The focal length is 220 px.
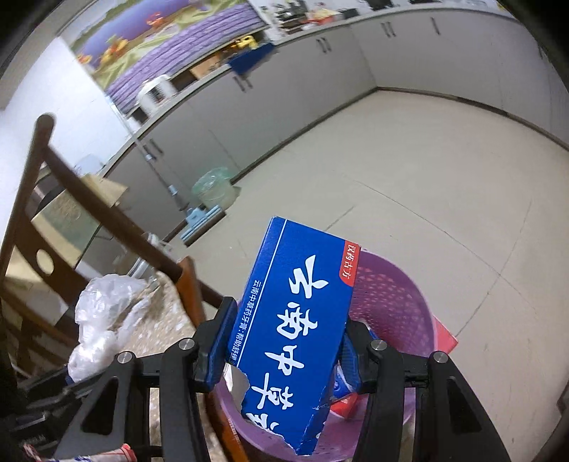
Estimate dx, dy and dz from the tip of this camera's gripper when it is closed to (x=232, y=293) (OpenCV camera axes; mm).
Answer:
(-202, 166, 756)

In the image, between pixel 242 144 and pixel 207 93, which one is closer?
pixel 207 93

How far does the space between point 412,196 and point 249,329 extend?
0.859 metres

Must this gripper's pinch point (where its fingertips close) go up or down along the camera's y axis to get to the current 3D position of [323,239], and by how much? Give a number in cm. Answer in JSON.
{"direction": "up", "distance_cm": 3.9}

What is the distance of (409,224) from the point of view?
0.669 m

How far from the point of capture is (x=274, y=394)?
0.076m

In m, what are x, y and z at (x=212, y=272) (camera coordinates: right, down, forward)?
(-0.335, 0.134, 1.037)

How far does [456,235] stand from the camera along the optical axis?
0.544 metres

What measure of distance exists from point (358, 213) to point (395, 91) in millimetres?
1572

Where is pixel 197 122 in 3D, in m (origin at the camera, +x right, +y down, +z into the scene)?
(-0.538, -0.801, 1.191)

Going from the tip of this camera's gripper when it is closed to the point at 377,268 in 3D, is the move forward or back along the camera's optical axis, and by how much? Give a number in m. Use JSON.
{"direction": "forward", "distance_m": 0.094}

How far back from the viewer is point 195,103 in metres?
1.113

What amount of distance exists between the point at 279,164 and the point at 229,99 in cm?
57.5

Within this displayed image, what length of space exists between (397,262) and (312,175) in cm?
69.7

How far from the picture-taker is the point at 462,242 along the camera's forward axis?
518mm

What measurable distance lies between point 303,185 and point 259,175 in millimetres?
444

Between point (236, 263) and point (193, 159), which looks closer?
point (236, 263)

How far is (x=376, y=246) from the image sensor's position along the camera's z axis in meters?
0.689

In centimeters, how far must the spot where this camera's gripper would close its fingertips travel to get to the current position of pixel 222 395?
9.3

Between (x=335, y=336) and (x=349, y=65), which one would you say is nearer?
(x=335, y=336)

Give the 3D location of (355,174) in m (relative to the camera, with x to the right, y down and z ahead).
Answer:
(0.360, -0.339, 0.970)

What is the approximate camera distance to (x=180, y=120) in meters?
1.135

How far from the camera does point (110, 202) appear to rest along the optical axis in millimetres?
845

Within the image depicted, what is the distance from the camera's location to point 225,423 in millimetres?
151

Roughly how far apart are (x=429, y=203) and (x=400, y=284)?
66.2cm

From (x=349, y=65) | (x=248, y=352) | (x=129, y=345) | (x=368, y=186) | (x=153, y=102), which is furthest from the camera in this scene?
(x=349, y=65)

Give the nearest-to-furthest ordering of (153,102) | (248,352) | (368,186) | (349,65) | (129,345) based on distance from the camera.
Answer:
(248,352), (129,345), (368,186), (153,102), (349,65)
